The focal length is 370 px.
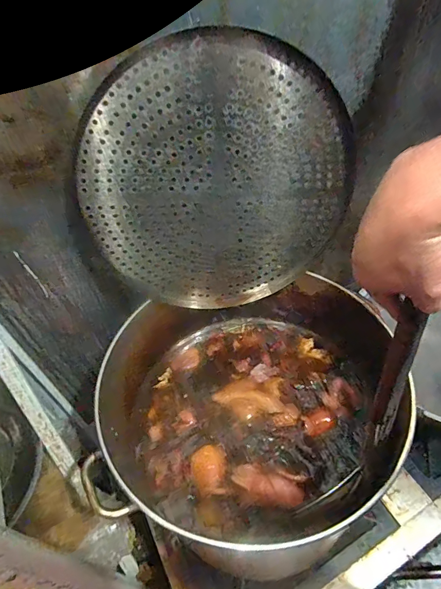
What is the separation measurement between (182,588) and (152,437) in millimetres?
390

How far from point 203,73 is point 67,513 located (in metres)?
0.82

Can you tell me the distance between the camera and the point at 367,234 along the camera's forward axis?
27.9cm

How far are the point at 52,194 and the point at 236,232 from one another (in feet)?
1.05

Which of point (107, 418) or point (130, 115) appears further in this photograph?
point (107, 418)

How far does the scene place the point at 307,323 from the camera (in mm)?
825

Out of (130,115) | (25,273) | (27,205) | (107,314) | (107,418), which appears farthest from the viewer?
(107,314)

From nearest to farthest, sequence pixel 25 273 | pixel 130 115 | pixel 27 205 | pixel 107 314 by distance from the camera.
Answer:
pixel 130 115
pixel 27 205
pixel 25 273
pixel 107 314

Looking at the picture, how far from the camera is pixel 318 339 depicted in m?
0.82

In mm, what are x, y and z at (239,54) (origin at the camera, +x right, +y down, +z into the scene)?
(27, -332, 512)

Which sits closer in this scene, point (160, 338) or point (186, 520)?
point (186, 520)

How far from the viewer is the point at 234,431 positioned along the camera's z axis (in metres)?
0.74

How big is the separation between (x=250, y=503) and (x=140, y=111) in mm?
664

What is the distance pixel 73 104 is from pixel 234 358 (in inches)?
22.96

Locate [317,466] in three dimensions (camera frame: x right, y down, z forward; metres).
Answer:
(0.177, 0.313, 0.675)

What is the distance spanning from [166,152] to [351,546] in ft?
3.17

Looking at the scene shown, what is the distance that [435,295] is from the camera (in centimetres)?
27.5

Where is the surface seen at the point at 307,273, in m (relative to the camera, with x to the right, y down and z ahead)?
(0.177, -0.042, 0.752)

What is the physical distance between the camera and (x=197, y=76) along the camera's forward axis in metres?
0.52

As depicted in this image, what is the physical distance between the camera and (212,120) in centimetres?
55.9

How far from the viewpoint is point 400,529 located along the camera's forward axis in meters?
0.89

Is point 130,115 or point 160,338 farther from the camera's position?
point 160,338

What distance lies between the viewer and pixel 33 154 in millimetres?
561
